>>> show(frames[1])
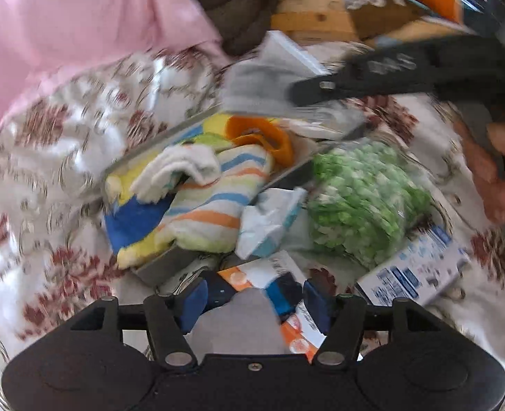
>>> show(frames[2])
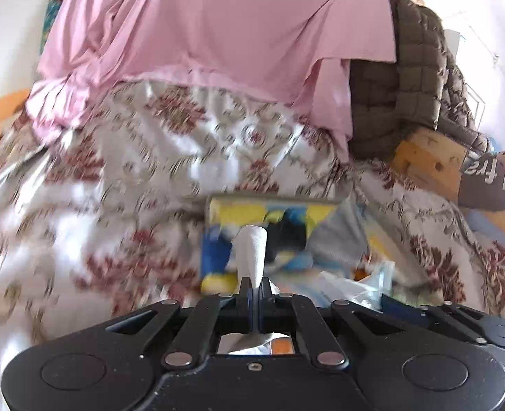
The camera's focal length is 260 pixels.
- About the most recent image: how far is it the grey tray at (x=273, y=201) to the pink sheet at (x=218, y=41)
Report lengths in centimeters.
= 66.8
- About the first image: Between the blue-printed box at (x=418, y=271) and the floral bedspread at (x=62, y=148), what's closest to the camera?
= blue-printed box
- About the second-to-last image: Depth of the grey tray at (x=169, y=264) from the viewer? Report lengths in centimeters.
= 24.2
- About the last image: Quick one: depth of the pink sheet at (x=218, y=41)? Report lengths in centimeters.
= 79.9
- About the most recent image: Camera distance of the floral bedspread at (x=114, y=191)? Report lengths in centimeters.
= 41.4
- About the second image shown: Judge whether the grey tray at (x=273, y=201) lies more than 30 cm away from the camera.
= yes
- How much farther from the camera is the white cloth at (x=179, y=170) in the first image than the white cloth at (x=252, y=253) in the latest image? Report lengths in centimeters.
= 12.5
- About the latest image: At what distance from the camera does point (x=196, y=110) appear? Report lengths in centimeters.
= 59.6
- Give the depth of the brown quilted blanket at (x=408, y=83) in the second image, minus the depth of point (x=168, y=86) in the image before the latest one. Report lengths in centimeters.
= 10.0
